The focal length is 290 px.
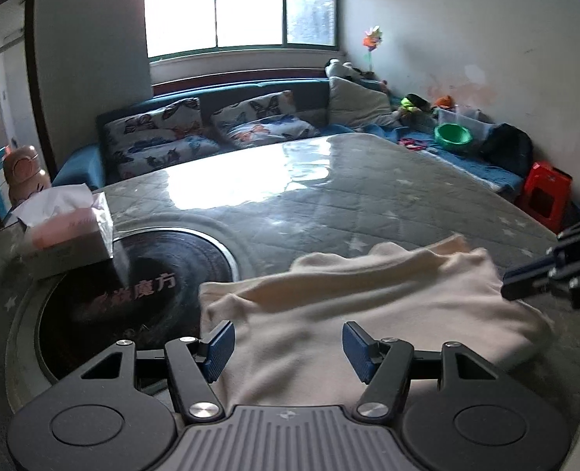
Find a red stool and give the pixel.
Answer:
[546, 195]

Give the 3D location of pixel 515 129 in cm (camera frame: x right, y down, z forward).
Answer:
(150.0, -74.4, 139.9)

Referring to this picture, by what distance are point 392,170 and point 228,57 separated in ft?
7.824

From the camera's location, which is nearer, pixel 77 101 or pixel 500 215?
pixel 500 215

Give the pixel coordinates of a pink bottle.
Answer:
(24, 174)

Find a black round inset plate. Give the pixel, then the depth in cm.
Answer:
[131, 287], 26.3 cm

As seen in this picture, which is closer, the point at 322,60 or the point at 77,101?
the point at 77,101

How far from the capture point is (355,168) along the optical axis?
0.499 meters

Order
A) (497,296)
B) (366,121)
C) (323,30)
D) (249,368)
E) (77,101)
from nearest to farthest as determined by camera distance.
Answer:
(249,368), (497,296), (77,101), (366,121), (323,30)

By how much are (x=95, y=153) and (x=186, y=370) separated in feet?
5.345

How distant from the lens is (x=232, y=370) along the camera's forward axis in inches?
6.51

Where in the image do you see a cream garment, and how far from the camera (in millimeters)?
(365,294), 223 millimeters

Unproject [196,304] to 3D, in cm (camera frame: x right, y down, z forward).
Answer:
(-8.4, 6.1, 24.6)

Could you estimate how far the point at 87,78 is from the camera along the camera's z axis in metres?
1.298

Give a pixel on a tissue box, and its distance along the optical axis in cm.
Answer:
(69, 232), 25.7 cm

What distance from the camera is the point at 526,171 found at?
135.2cm

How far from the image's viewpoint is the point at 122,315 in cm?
23.2

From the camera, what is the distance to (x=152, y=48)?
195.1 cm

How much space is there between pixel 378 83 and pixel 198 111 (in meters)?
1.656

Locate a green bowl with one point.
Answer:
[452,134]

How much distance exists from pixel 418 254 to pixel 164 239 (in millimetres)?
284

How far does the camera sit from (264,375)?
0.531 ft

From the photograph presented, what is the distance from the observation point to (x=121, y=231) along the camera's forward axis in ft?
1.143
